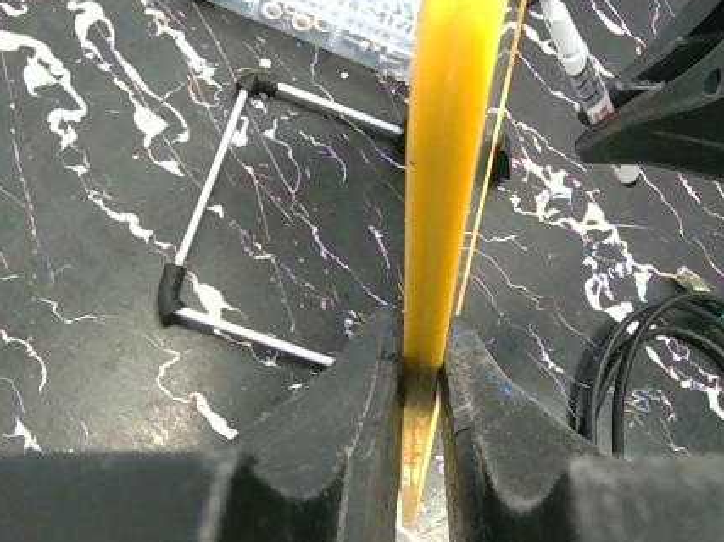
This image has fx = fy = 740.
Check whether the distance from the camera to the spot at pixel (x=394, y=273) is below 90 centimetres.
yes
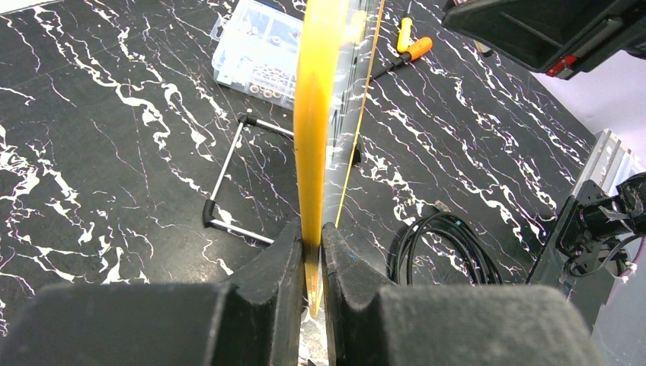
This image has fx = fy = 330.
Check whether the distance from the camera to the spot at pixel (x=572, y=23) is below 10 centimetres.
no
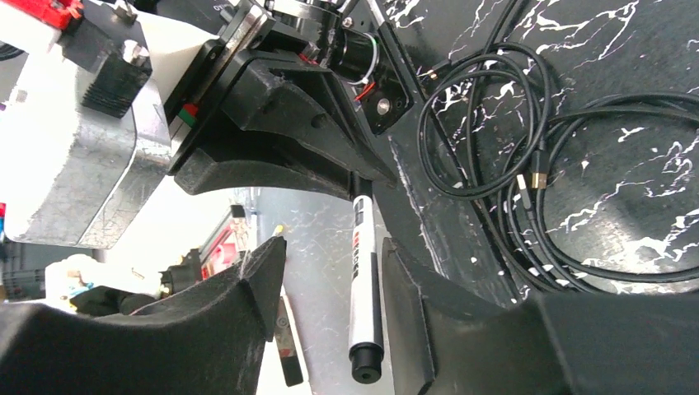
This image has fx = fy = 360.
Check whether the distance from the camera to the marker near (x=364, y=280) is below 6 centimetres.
no
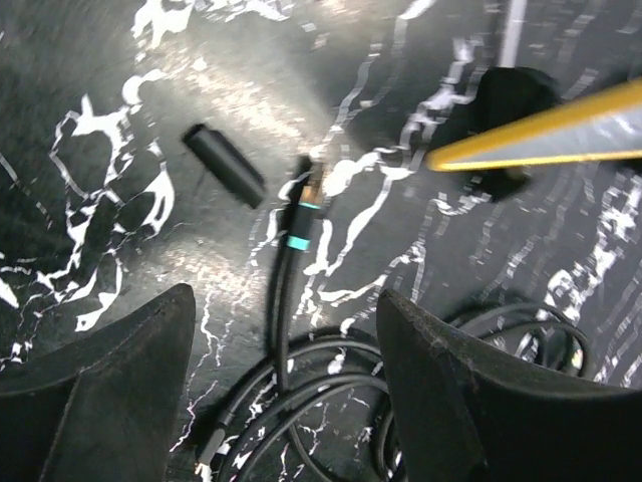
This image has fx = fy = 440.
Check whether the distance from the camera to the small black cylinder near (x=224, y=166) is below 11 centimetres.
no
